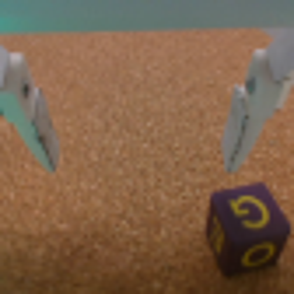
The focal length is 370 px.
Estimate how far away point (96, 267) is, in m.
0.223
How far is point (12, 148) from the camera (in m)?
0.298
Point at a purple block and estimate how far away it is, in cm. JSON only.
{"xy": [246, 232], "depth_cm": 20.0}
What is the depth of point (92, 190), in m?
0.266
